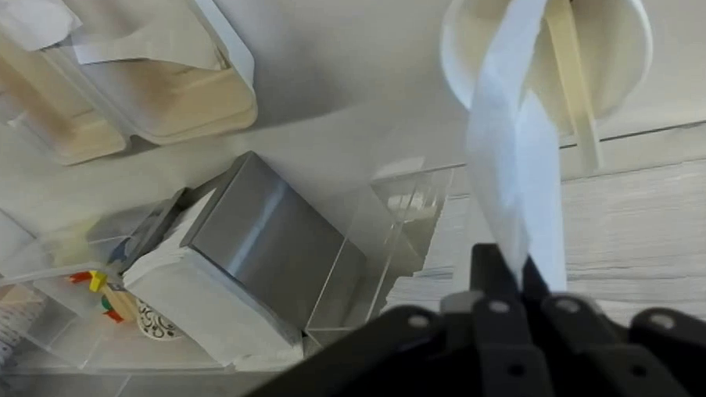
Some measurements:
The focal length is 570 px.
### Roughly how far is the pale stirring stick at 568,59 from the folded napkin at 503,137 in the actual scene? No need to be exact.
The distance from the pale stirring stick at 568,59 to the folded napkin at 503,137 is 6 inches.

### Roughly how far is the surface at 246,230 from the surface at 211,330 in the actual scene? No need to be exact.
The distance from the surface at 246,230 to the surface at 211,330 is 4 inches.

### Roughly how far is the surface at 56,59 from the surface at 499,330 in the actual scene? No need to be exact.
The distance from the surface at 56,59 to the surface at 499,330 is 18 inches.

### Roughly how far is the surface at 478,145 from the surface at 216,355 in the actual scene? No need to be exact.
The distance from the surface at 478,145 to the surface at 216,355 is 20 inches.

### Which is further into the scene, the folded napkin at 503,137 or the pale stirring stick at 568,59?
Of the folded napkin at 503,137 and the pale stirring stick at 568,59, the camera is farther from the pale stirring stick.

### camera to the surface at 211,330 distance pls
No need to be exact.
The camera sees the surface at 211,330 at a depth of 22 inches.

